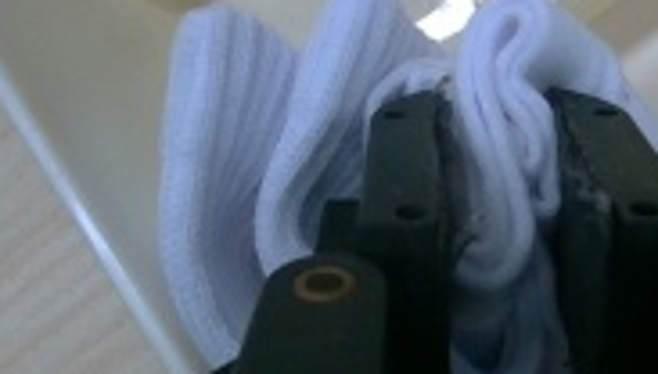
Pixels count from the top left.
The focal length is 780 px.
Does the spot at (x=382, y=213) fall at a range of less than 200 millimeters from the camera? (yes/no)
Yes
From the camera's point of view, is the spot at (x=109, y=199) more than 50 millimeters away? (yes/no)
Yes
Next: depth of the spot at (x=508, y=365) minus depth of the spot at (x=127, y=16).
About -61 millimeters
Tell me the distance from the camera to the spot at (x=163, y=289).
About 93 millimeters
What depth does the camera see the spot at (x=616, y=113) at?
About 91 millimeters
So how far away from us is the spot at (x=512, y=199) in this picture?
About 89 millimeters
